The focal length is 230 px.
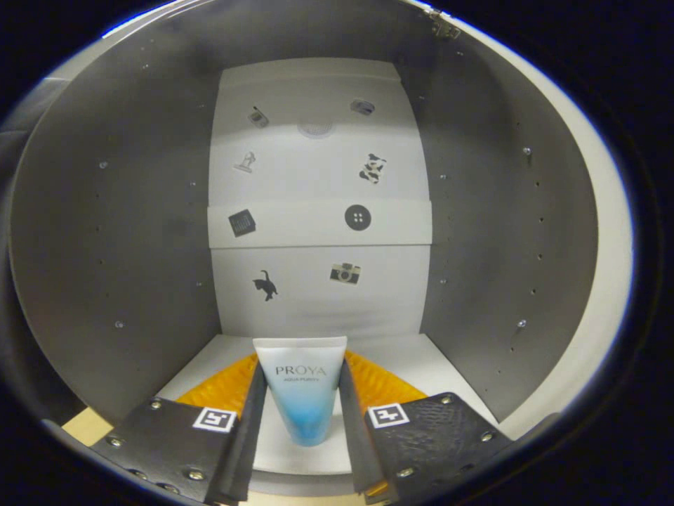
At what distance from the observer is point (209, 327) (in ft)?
0.957

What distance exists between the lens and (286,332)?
342 millimetres

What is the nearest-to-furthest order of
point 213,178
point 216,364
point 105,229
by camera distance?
point 105,229 < point 216,364 < point 213,178

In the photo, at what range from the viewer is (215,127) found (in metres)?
0.307

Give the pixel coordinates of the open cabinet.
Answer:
(128,232)

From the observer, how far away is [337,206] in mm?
343

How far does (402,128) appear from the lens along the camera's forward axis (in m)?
0.344

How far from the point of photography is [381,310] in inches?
14.12

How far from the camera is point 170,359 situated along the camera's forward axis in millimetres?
181

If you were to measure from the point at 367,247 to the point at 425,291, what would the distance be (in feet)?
0.437

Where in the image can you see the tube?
[303,393]

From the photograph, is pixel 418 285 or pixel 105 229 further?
pixel 418 285

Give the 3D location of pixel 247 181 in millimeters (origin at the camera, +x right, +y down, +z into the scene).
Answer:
(-136, -131, 326)

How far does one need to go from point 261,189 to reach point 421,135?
0.303 metres

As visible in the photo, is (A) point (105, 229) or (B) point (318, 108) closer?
(A) point (105, 229)

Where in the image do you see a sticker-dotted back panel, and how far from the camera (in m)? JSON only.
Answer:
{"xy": [319, 281], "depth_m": 0.348}

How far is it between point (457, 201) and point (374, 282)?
188 mm

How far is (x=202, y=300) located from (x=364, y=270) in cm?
24.8

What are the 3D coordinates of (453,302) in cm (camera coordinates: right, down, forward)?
(16.5, 7.5, 28.5)

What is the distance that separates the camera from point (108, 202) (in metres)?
0.110
